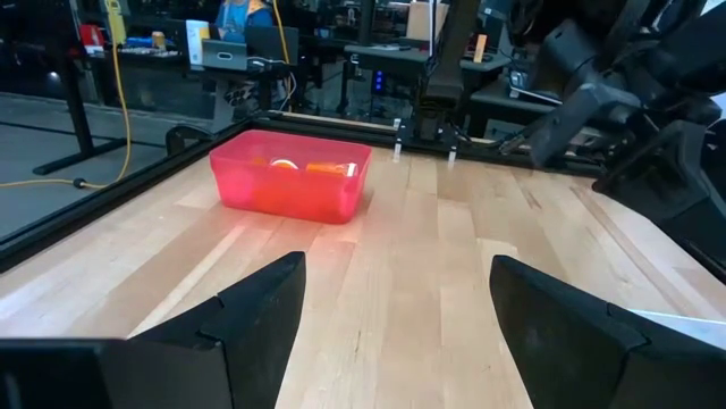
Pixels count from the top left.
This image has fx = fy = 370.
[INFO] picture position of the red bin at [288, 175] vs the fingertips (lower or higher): higher
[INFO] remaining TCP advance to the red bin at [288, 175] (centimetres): 30.6
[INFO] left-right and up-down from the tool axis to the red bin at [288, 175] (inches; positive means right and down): -3.9, 2.0
